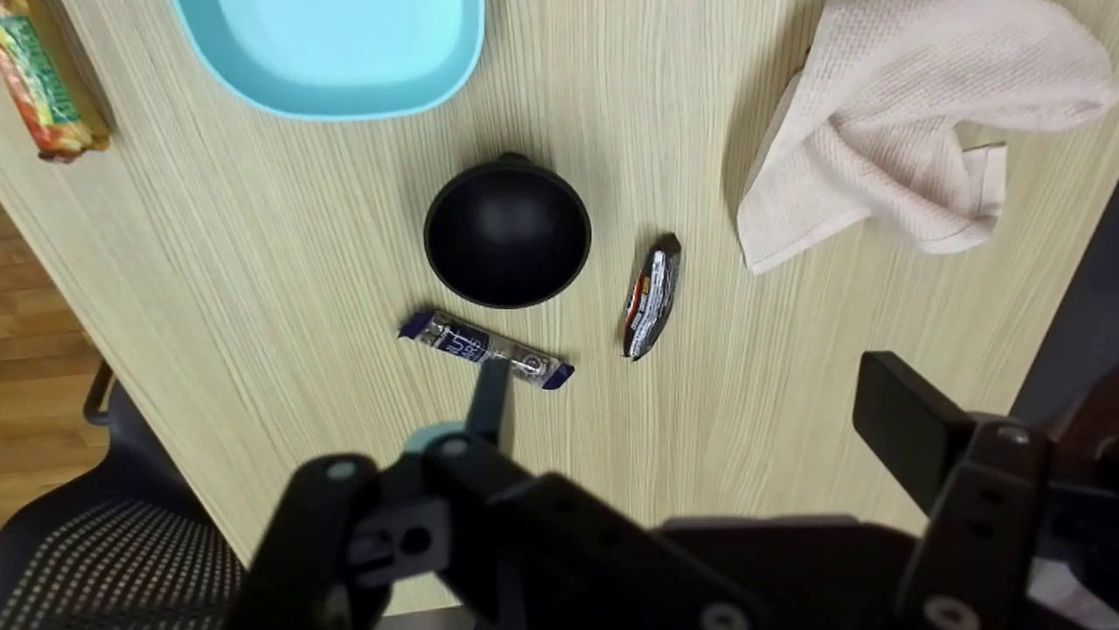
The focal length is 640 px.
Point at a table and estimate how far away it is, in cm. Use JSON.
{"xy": [261, 262], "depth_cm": 52.5}
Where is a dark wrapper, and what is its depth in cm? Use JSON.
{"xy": [652, 298], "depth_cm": 55.6}
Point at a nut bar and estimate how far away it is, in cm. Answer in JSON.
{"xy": [460, 337], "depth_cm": 56.3}
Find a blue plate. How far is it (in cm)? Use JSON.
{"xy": [341, 53], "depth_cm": 43.7}
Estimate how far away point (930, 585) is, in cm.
7.3
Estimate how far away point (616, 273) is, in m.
0.568
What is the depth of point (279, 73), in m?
0.438
